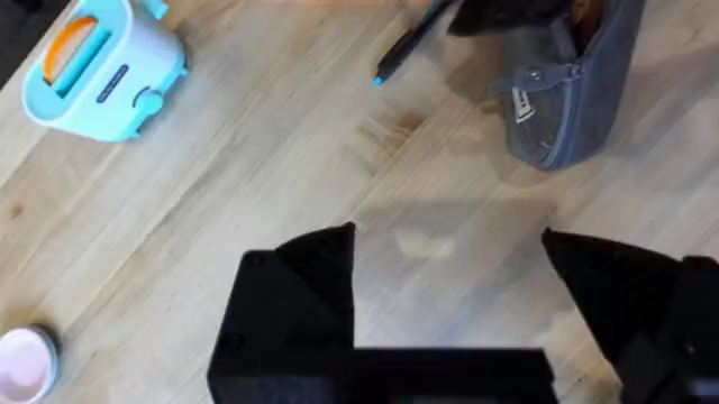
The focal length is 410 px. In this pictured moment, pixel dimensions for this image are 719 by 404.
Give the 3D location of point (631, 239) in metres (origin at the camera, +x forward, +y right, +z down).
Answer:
(0.345, 0.232, 0.028)

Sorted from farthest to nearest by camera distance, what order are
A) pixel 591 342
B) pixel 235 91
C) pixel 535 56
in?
pixel 235 91 → pixel 591 342 → pixel 535 56

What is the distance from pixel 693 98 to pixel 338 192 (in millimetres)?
313

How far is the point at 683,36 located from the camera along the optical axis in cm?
34.5

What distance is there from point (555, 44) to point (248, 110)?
28.4 centimetres

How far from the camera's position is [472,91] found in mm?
377

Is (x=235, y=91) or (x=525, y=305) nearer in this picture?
(x=525, y=305)

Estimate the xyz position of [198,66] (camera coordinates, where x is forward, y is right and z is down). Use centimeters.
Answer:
(43.6, -16.8, -14.9)

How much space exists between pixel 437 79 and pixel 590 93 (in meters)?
0.142

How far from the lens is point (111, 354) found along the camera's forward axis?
0.436 m

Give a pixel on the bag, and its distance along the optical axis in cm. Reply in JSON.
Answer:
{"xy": [562, 95], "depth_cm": 28.2}

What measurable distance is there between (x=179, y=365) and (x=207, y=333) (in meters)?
0.045

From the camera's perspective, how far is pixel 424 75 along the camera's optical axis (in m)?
0.386

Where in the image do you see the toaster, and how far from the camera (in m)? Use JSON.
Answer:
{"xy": [101, 67], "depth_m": 0.356}

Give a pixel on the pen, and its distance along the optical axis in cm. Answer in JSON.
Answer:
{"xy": [410, 45], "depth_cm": 38.5}

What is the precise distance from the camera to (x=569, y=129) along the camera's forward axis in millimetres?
291

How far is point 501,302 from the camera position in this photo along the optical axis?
1.186ft

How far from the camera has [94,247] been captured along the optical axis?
1.476 ft

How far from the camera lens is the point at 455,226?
1.224 feet

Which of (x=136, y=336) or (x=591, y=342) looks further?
(x=136, y=336)
